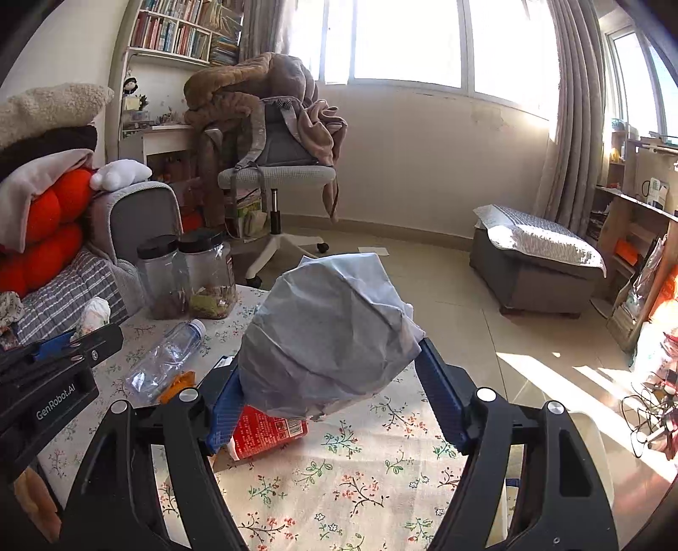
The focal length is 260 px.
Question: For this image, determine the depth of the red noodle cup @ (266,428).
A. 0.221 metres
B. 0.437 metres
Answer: A. 0.221 metres

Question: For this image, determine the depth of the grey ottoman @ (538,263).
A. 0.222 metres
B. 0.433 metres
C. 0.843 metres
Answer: C. 0.843 metres

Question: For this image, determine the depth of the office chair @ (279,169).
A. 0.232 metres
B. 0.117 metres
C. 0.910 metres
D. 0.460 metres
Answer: C. 0.910 metres

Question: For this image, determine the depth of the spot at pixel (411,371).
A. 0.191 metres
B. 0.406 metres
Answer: B. 0.406 metres

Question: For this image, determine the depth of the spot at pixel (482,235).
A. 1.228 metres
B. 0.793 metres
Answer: A. 1.228 metres

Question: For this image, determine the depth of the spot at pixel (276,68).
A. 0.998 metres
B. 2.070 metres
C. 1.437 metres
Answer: A. 0.998 metres

